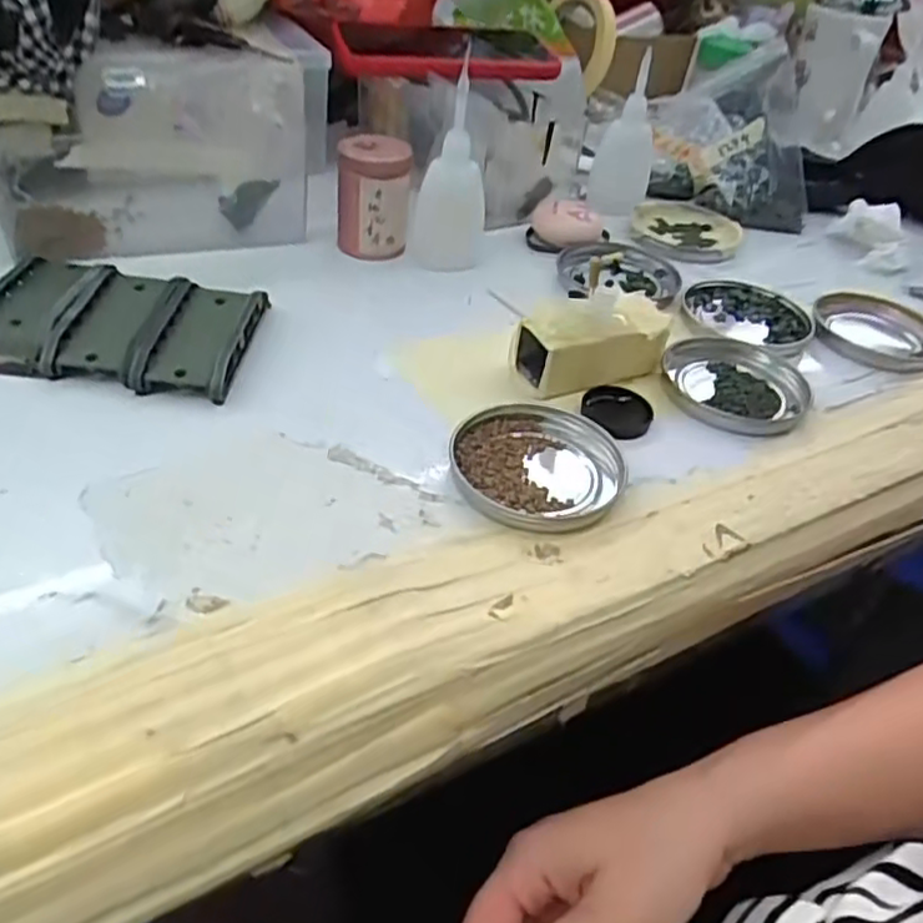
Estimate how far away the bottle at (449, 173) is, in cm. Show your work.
Endpoints: (470, 42), (428, 269)
Actual size: about 14.4 cm
Size in the image = sqrt((470 - 428)^2 + (269 - 42)^2) = 231 px
Focal length: about 800 px
Distance = focal length * actual size / size in the image = 800 * 14.4 / 231 = 49.9 cm
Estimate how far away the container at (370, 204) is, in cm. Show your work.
Endpoints: (375, 133), (374, 260)
Actual size: about 7.9 cm
Size in the image = sqrt((375 - 374)^2 + (260 - 133)^2) = 127 px
Distance = focal length * actual size / size in the image = 800 * 7.9 / 127 = 49.8 cm
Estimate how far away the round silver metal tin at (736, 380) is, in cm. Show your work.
Endpoints: (660, 364), (811, 406)
Actual size: about 8.4 cm
Size in the image = sqrt((811 - 660)^2 + (406 - 364)^2) = 157 px
Distance = focal length * actual size / size in the image = 800 * 8.4 / 157 = 42.8 cm
